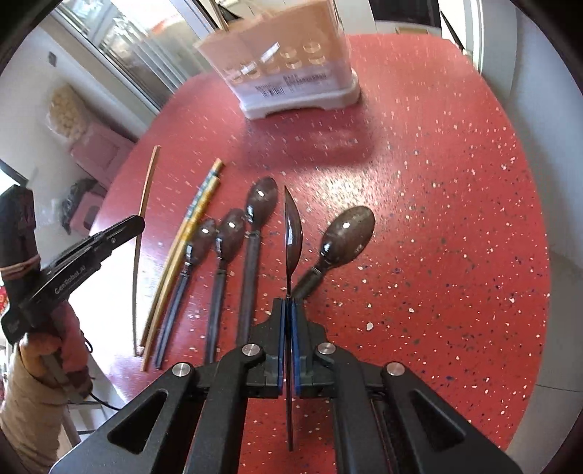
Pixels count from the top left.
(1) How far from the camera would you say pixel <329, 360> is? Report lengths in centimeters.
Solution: 6.9 cm
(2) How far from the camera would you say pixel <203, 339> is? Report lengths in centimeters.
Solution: 17.4 cm
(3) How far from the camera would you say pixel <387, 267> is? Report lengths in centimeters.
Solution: 14.1 cm
